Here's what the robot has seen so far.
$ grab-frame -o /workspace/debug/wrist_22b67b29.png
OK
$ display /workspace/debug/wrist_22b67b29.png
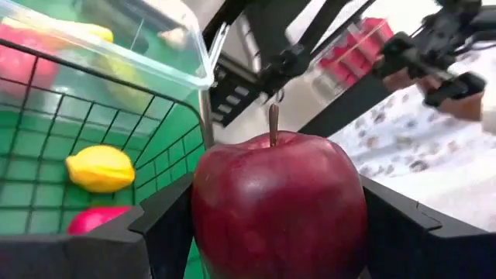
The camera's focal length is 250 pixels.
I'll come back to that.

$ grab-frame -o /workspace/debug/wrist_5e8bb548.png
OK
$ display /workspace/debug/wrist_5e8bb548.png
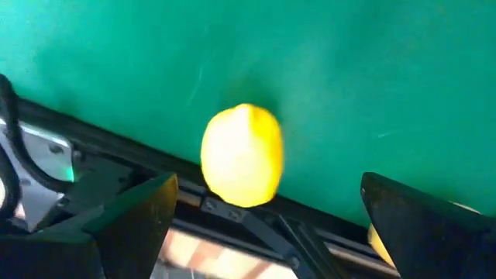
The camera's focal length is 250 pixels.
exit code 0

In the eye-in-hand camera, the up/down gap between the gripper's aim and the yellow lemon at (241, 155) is 5 mm up.
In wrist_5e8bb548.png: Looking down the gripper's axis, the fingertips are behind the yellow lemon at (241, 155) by 23 mm.
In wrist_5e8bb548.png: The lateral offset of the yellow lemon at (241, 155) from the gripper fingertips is 14 mm to the left.
